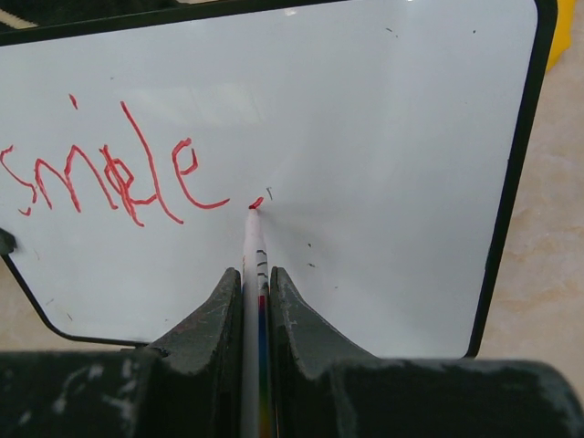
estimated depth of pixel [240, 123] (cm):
17.3
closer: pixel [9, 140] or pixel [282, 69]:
pixel [282, 69]
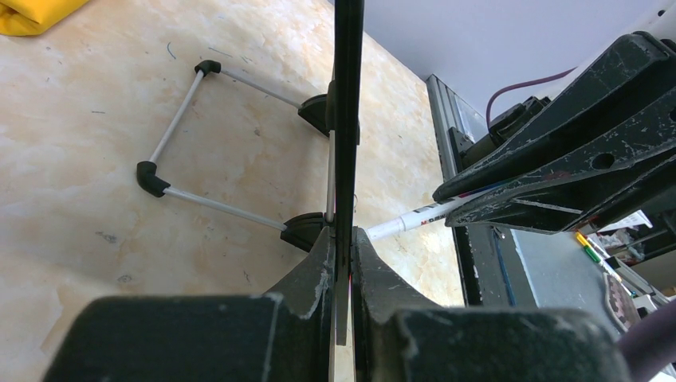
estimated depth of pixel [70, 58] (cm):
23.4
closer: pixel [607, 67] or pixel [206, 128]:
pixel [607, 67]
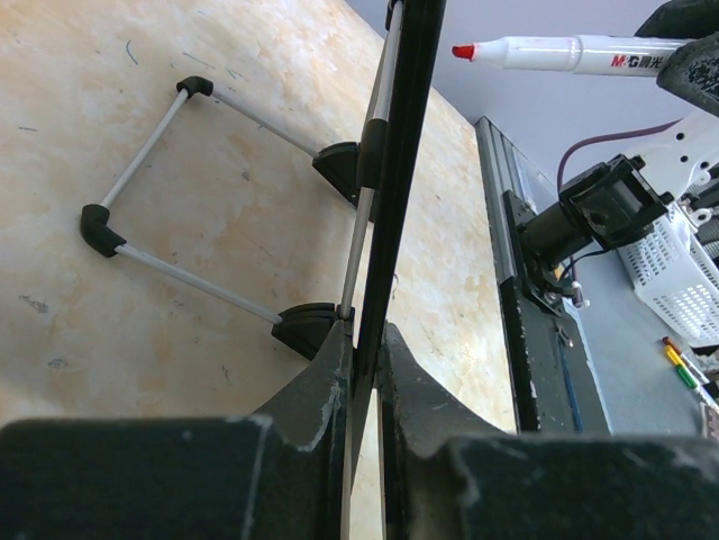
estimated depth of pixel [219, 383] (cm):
22.2
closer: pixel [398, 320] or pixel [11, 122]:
pixel [11, 122]
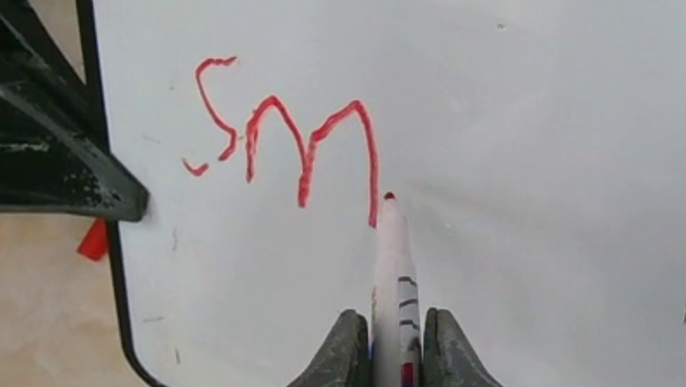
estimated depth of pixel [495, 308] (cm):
22.0
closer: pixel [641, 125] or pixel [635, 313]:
pixel [641, 125]
